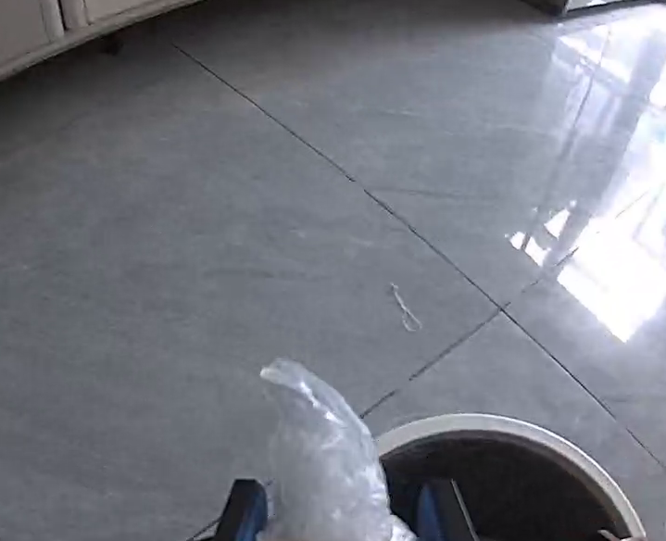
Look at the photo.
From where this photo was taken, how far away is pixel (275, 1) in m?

Roughly 1.347m

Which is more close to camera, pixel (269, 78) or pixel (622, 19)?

Pixel (269, 78)

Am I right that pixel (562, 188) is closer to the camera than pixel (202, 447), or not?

No

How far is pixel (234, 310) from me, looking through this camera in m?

Roughly 0.729m

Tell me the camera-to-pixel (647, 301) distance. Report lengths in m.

Roughly 0.797m

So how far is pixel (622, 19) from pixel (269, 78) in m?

Roughly 1.246m

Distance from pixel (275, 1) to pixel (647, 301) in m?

Roughly 1.119m

